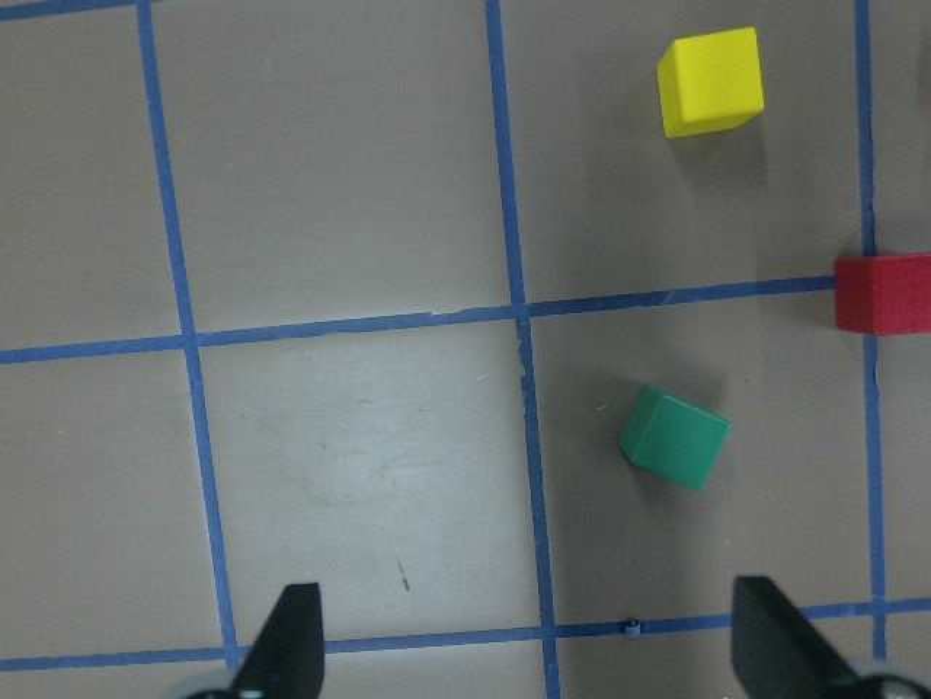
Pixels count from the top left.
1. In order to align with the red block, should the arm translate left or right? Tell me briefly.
Right, I think.
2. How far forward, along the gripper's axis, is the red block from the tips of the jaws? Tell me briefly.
Close to 26.7 centimeters.
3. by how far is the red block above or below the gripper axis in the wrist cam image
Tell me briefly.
Moving 6.5 centimeters up aligns it.
